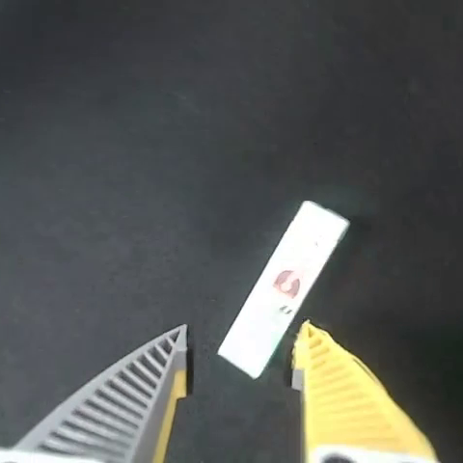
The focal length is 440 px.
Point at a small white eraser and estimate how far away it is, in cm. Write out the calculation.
Pixel: (315, 231)
Endpoints: (235, 366), (328, 210)
Span in pixels = sqrt((328 - 235)^2 + (366 - 210)^2) = 182 px
Real span ≈ 6.9 cm
Distance from the camera = focal length * real span / span in pixels = 440 * 6.9 / 182 = 16.7 cm
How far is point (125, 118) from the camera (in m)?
0.176
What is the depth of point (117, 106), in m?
0.177
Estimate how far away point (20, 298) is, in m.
0.199
